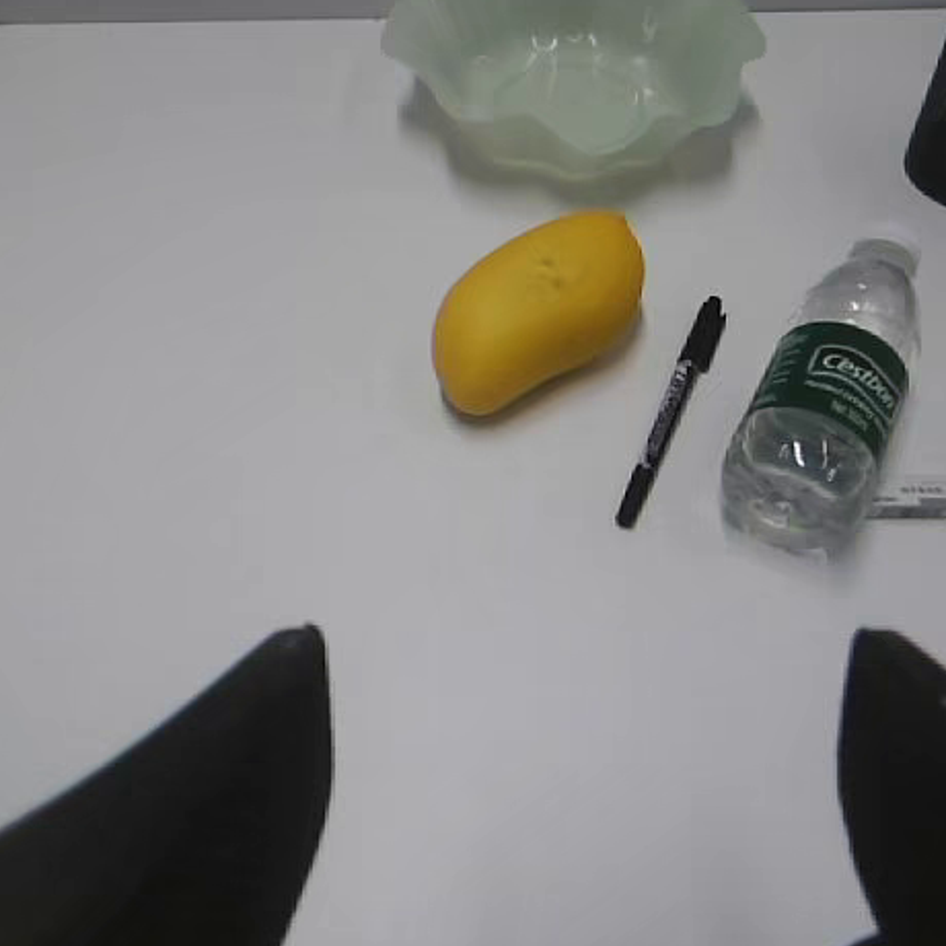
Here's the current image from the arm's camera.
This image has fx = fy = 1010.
How much do the fingers need to go left or right to get in line with the bottle near <813, 434> (cm)? -> Right: 9.3 centimeters
Please report the distance between the fingertips and the mango near <552, 297>. [cm] -> 32.6 centimeters
I need the approach-axis distance from the fingertips to the pen near <694, 362>. [cm] -> 35.0 centimeters
From the camera, how far is the bottle near <813, 434> (cm)? -> 38.9 centimeters
Can you confirm the pen near <694, 362> lies to the right of the end effector? Yes or no? -> Yes
